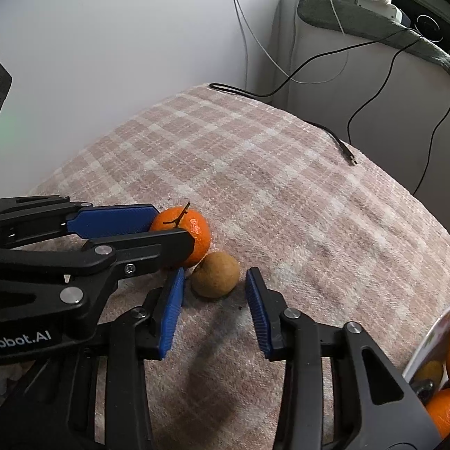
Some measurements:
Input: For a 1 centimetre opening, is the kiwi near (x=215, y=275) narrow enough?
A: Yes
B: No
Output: B
